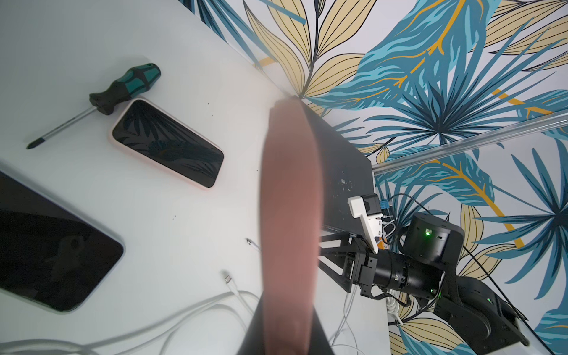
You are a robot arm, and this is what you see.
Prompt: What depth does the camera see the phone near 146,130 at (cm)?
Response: The estimated depth of the phone near 146,130 from the camera is 28.0 centimeters.

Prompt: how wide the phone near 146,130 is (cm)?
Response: The phone near 146,130 is approximately 6.9 centimeters in width.

